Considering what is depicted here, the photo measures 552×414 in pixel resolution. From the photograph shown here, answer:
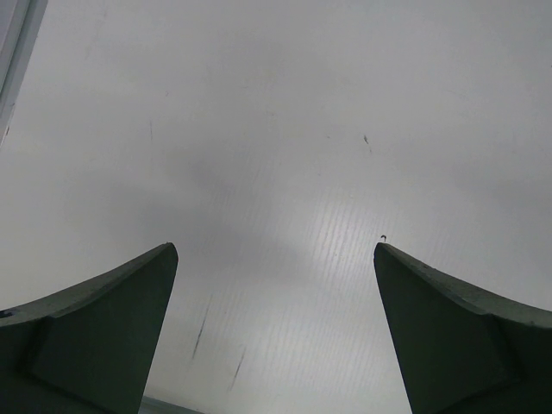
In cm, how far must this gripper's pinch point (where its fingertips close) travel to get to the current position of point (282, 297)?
15.3

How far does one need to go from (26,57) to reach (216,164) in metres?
0.19

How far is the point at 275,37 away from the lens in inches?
11.32

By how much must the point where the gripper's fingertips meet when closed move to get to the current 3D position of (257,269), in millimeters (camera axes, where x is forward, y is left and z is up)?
(141, 5, -31)

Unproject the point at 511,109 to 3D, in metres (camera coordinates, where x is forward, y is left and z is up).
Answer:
(0.288, -0.222, 0.094)

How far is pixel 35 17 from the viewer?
0.958 feet

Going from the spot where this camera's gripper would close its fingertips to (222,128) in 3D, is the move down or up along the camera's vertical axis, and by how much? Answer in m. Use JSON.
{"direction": "up", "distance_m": 0.091}

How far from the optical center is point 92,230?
290mm

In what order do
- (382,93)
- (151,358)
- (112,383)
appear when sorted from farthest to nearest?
(382,93)
(151,358)
(112,383)

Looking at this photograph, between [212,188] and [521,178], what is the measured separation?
0.28 meters

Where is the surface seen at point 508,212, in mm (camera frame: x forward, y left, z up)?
(288, -218, 1)

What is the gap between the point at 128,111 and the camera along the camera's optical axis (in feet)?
0.95

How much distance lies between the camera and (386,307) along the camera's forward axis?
0.433 feet

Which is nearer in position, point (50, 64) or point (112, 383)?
point (112, 383)

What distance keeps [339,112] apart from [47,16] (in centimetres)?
26.6

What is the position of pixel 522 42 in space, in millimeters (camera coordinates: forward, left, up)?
(287, -231, 153)

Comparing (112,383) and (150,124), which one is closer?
(112,383)

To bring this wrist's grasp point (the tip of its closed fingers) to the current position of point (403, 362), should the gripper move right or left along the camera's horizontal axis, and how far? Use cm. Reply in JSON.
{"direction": "right", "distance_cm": 5.0}

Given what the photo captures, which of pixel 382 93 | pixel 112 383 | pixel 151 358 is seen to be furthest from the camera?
pixel 382 93

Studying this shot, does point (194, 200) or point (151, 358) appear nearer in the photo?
point (151, 358)

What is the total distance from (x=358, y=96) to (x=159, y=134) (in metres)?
0.18

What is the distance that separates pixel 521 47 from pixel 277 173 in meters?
0.25

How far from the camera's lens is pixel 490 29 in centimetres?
28.7

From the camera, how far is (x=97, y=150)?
28.9 cm

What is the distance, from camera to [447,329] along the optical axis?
8.3 cm

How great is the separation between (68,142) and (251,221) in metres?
0.17

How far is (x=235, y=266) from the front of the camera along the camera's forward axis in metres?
0.29
